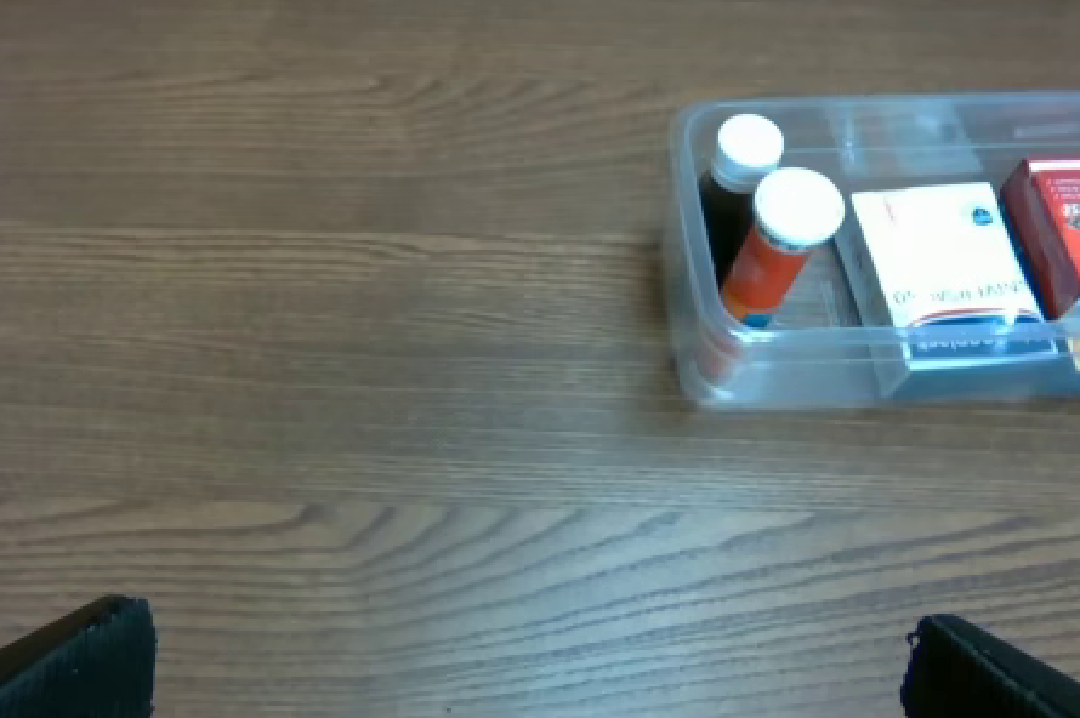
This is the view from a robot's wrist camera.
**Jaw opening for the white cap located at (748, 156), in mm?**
Looks like 26 mm.

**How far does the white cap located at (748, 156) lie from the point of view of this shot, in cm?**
Looks like 34.4 cm.

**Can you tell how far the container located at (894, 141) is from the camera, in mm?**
I'd say 401 mm.

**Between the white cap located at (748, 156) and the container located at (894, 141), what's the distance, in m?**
Around 0.110 m, point to point.

